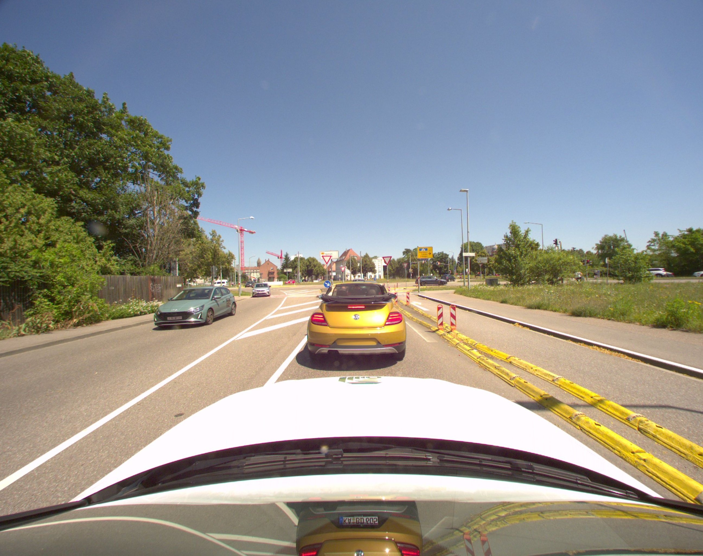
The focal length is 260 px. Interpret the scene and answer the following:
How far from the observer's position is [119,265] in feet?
48.9

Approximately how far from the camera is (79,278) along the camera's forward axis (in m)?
10.2

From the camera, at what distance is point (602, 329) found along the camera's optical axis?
21.2 feet

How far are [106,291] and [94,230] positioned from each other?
6.10 meters

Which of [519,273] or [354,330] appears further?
[519,273]

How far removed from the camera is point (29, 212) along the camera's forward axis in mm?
11009

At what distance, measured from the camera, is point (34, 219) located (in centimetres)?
1147

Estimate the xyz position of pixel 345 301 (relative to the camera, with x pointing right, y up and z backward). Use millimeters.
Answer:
(-196, -439, -4726)

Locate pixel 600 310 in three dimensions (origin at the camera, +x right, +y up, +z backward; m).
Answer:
(7.69, -1.05, -8.27)

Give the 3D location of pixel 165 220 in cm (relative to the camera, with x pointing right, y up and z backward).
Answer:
(-1280, 367, -1763)

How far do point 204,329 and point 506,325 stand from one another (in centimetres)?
981

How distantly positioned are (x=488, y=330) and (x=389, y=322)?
4.22 metres

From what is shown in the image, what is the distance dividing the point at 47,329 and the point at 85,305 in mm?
1203

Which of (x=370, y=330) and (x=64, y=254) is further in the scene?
(x=64, y=254)

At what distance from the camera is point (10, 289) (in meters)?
8.60

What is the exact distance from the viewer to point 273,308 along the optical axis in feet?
49.0

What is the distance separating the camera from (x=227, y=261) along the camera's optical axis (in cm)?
3619

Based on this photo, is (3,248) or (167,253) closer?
(3,248)

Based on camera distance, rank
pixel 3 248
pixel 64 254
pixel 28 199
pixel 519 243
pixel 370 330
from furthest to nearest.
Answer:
1. pixel 519 243
2. pixel 64 254
3. pixel 28 199
4. pixel 3 248
5. pixel 370 330

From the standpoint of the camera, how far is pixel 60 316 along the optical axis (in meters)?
9.47

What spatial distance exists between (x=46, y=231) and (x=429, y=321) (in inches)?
673

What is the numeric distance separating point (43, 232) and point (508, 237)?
99.4 ft

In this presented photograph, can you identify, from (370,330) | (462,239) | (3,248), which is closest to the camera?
(370,330)
